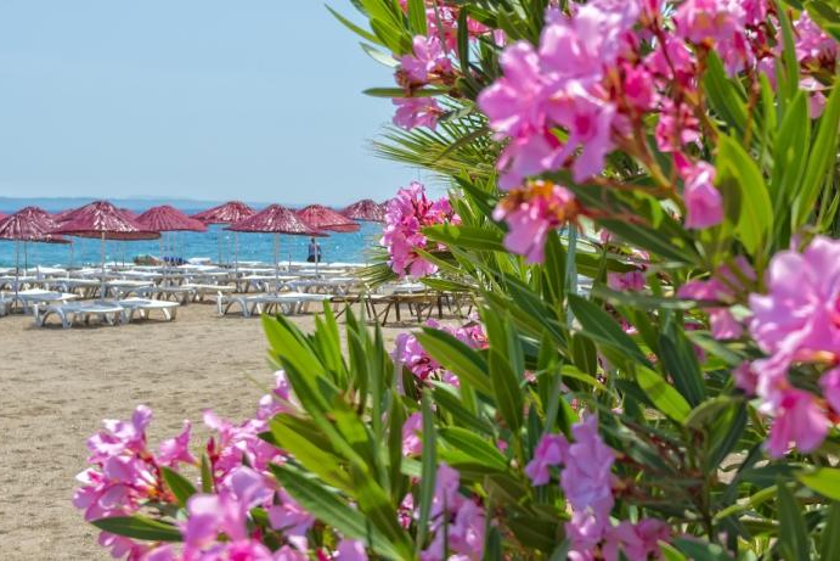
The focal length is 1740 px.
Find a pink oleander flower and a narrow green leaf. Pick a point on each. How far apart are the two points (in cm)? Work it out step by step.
Pink oleander flower: at (411, 229), depth ≈ 218.9 cm
Narrow green leaf: at (140, 528), depth ≈ 160.0 cm
Gap across the image ≈ 42.1 cm
Depth gap = 218.9 - 160.0 = 58.9 cm
Straight-line distance = √(gap across the image² + depth gap²) = √(42.1² + 58.9²) = 72.4 cm
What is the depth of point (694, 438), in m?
1.457
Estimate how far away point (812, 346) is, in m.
1.088
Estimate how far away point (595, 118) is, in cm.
116.5
